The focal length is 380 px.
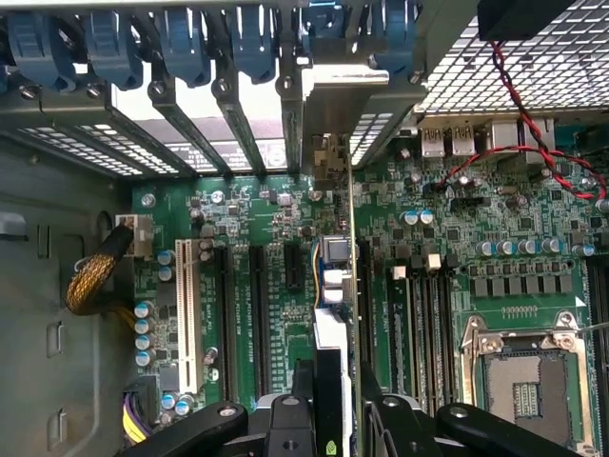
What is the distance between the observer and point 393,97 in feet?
0.39

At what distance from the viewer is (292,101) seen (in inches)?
4.78

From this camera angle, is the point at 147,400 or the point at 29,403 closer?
the point at 29,403

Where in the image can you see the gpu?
[333, 275]

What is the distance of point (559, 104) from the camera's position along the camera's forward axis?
0.622 ft

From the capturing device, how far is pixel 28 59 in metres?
0.10

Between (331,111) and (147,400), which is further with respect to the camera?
(147,400)

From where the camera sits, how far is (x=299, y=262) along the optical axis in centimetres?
22.1

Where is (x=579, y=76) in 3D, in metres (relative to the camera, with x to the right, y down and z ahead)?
(0.117, -0.066, 0.157)

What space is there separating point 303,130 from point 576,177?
7.44 inches

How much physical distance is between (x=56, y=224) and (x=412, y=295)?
0.19 m

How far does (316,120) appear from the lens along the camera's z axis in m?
0.14

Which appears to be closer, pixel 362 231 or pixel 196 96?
pixel 196 96

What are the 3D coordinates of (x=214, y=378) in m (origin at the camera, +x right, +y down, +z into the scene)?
(-0.052, 0.085, 0.219)

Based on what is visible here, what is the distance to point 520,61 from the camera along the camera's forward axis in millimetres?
141

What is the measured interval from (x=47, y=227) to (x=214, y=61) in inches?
4.19

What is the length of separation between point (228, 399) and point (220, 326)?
43 millimetres

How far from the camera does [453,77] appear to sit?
0.15 m
